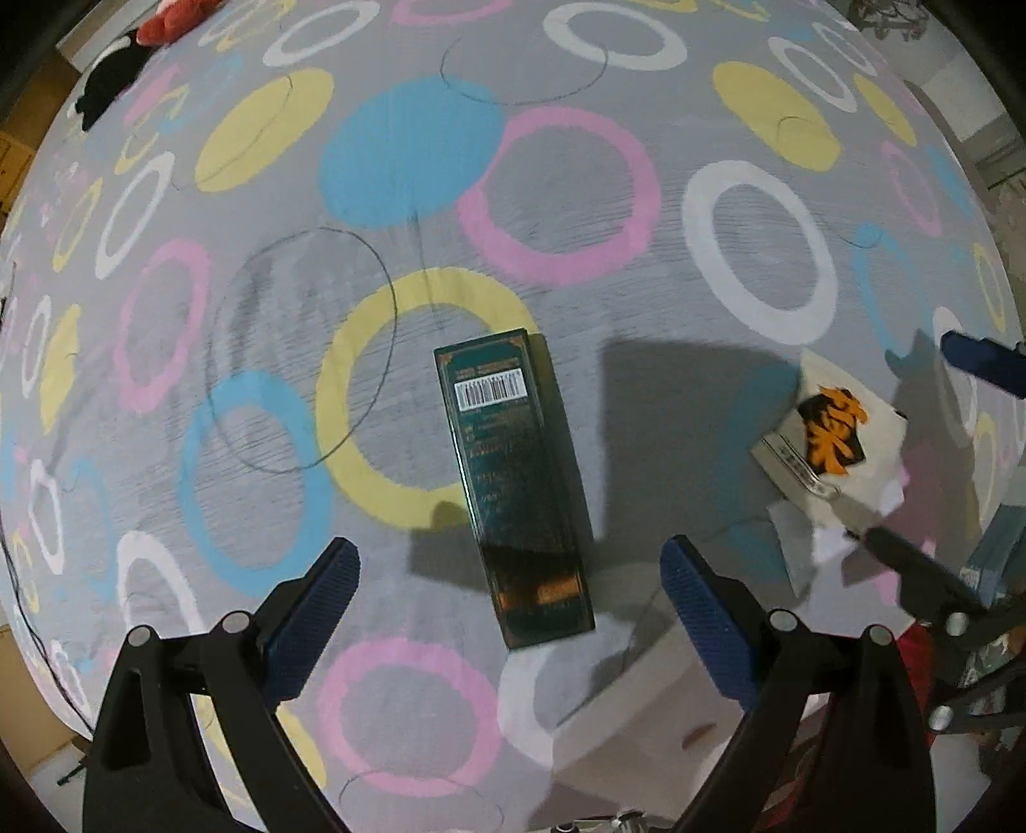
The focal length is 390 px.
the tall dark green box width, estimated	34 mm.
